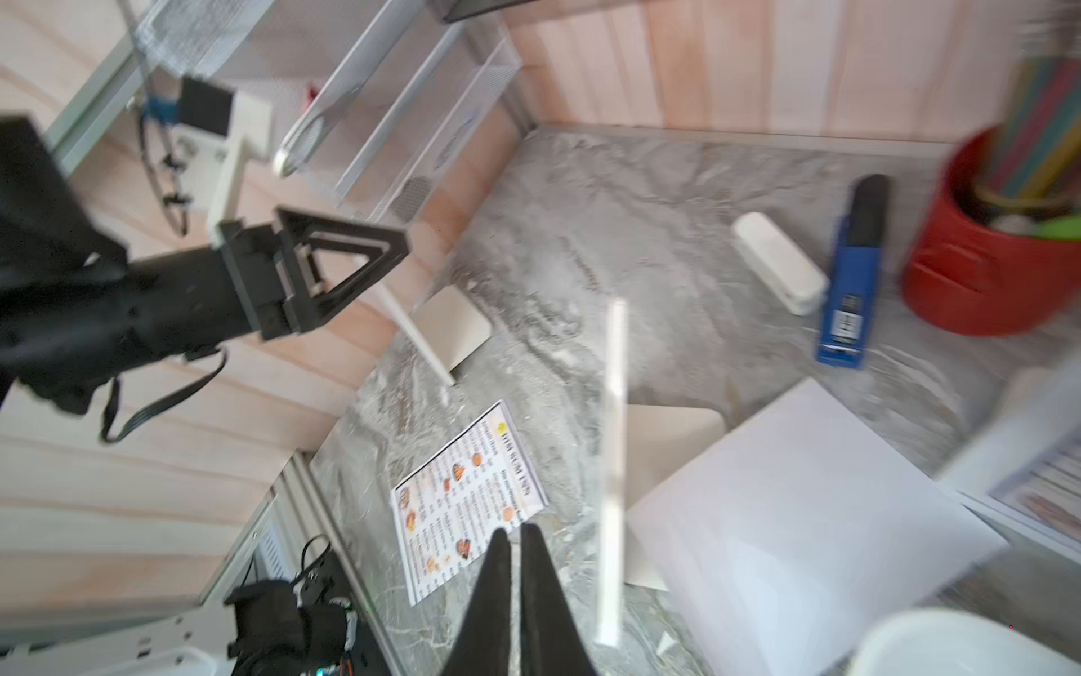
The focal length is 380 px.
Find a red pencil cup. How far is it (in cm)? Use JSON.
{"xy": [951, 283], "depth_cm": 27.4}
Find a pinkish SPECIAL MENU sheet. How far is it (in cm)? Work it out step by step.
Position in the image: (474, 491)
Endpoints: (400, 552), (523, 452)
Size in the image = √((523 - 400)² + (552 - 452)²) = 159 px
Real size ≈ 20.9 cm
Depth = focal length × real size / size in the image = 380 × 20.9 / 159 = 49.9 cm
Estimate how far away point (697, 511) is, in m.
0.34
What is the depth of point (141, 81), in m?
0.40
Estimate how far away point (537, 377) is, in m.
0.49
